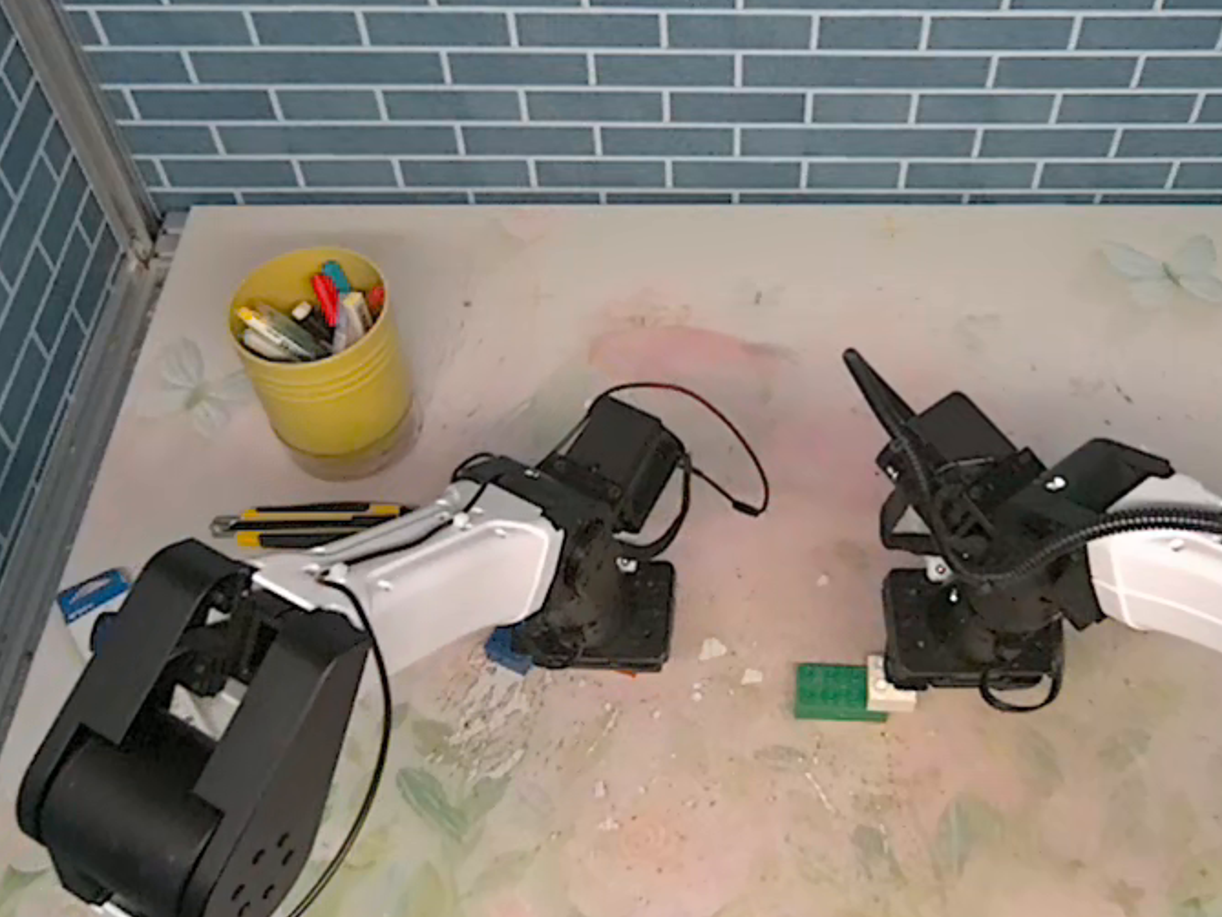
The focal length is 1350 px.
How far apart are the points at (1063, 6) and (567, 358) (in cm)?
50.1
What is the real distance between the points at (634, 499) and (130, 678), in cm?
33.7
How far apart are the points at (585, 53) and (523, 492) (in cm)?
54.0
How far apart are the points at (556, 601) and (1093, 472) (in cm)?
28.2
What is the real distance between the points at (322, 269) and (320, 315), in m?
0.034
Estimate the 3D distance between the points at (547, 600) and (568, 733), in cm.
27.0
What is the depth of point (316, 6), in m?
1.090
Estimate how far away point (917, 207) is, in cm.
125.7
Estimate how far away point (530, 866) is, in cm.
86.8
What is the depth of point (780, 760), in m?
0.913
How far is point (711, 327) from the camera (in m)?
1.161
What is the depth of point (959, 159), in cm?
122.8
